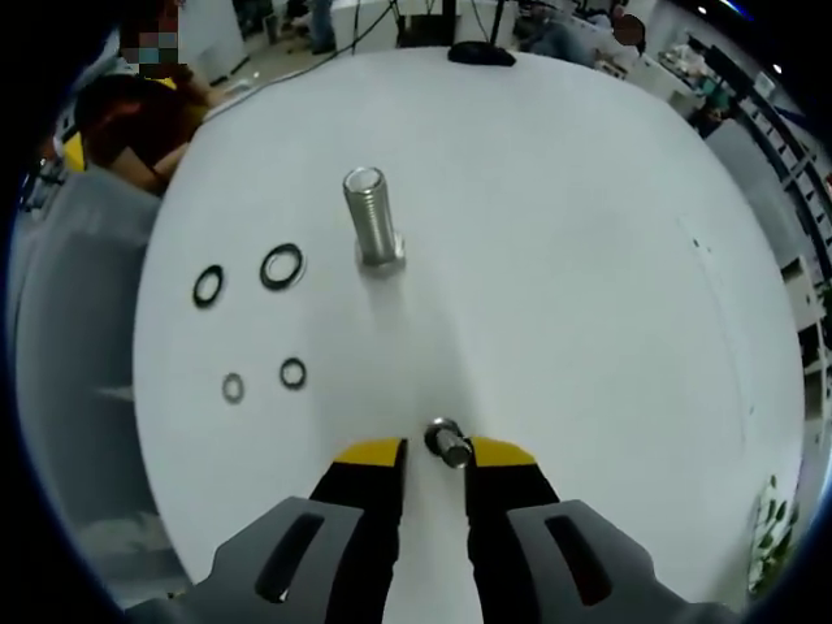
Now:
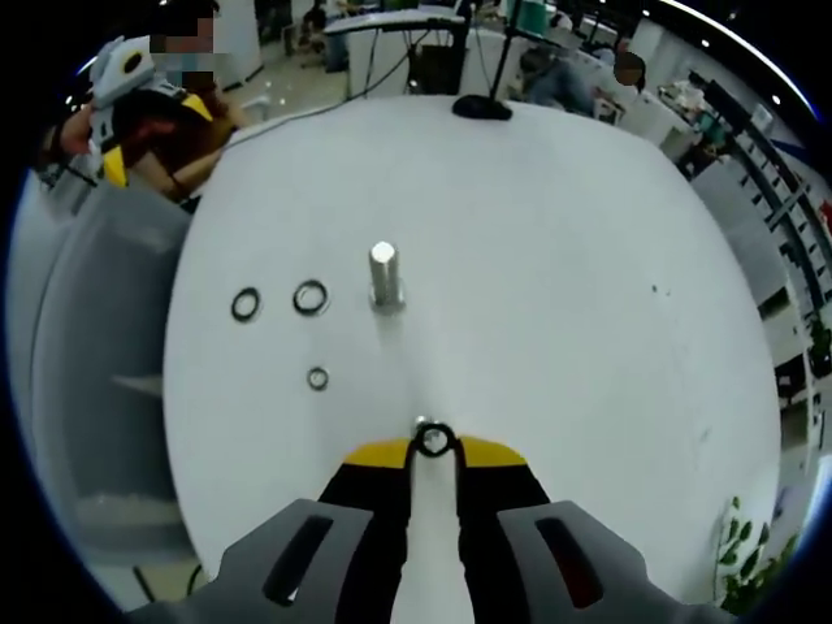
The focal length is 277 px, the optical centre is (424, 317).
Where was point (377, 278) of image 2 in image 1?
[361, 223]
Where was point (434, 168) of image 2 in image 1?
[432, 109]
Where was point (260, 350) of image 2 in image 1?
[226, 338]
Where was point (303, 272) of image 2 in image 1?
[276, 237]
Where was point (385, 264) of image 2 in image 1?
[367, 195]
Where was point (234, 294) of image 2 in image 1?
[199, 274]
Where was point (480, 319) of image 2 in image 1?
[505, 278]
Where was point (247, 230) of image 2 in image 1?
[216, 200]
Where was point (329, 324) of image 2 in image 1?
[305, 297]
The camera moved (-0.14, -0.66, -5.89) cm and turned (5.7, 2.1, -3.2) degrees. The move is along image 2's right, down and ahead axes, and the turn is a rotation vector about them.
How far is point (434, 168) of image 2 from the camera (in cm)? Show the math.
Same point in image 1: (432, 109)
Lens distortion: too large to triangulate
Depth by eye ≈ 30.7 cm
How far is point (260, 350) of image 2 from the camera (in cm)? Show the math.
Same point in image 1: (226, 338)
Lens distortion: too large to triangulate
Depth by eye ≈ 20.5 cm
